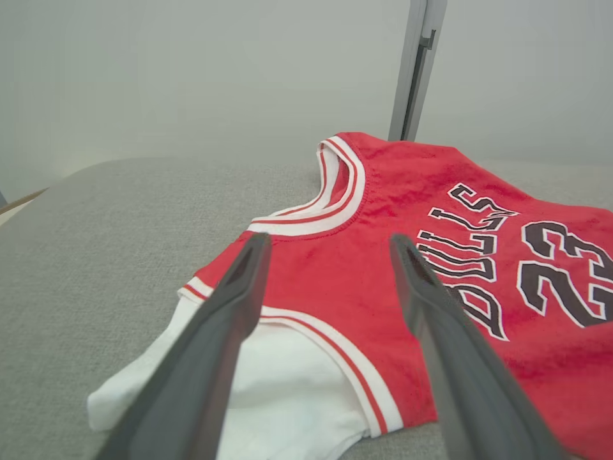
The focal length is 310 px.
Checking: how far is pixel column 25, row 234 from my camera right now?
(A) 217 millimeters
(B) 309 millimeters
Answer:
(B)
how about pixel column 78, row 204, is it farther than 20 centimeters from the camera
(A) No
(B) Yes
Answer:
(B)
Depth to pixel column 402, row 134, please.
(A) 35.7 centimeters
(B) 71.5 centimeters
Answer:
(B)
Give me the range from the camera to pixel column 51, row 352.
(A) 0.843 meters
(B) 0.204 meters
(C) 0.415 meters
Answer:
(B)
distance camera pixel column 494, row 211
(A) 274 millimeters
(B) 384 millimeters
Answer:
(A)
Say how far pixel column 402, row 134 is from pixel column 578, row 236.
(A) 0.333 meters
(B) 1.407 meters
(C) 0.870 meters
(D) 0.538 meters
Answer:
(D)
